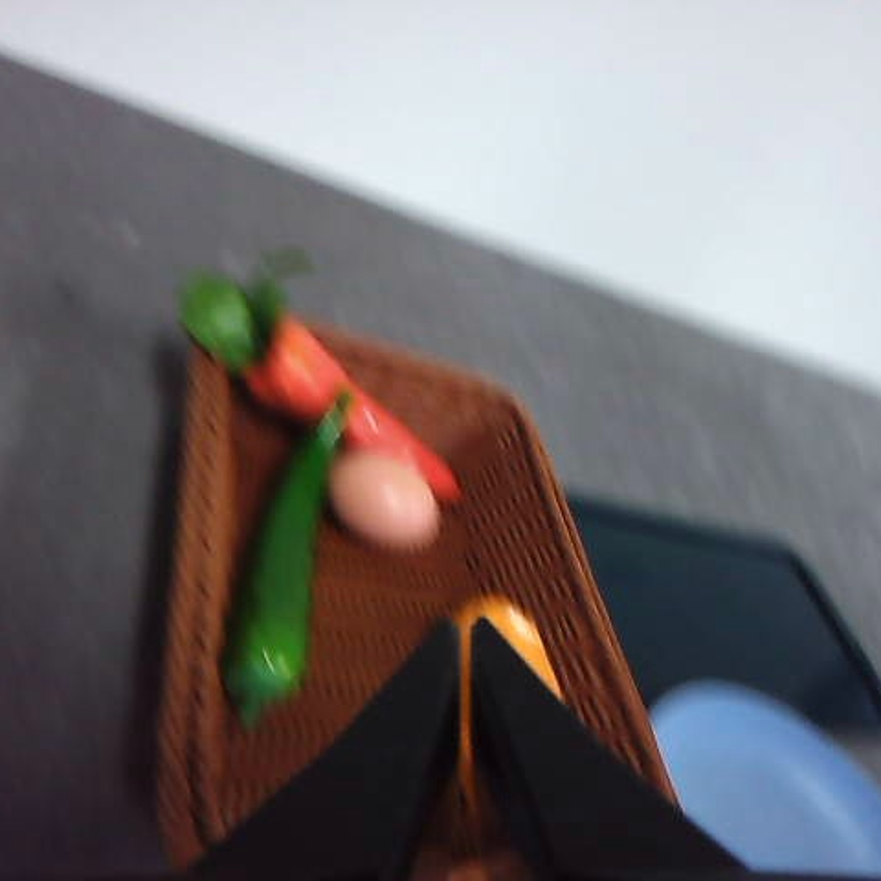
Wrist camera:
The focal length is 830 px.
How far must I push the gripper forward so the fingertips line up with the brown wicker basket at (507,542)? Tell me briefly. 0.287 metres or so.
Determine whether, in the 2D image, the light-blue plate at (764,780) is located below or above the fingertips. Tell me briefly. The light-blue plate at (764,780) appears below the fingertips in the 2D image.
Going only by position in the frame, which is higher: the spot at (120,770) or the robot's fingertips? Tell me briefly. In the frame, the robot's fingertips appear higher than the spot at (120,770).
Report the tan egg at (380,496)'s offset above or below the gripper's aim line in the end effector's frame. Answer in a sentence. The up/down offset of the tan egg at (380,496) from the tool axis, in the tool frame, is 0.093 metres down.
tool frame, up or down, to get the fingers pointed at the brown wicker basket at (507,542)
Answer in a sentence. In gripper coordinates, the vertical direction toward the brown wicker basket at (507,542) is down.
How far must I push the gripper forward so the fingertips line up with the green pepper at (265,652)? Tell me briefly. 0.155 metres or so.
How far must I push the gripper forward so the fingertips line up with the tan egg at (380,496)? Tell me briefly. 0.259 metres or so.
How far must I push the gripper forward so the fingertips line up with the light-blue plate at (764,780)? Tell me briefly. 0.258 metres or so.
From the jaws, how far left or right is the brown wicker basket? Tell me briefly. About 0.021 metres right.
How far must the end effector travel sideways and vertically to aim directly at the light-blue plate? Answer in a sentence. Move the gripper 0.162 metres right and 0.262 metres down.
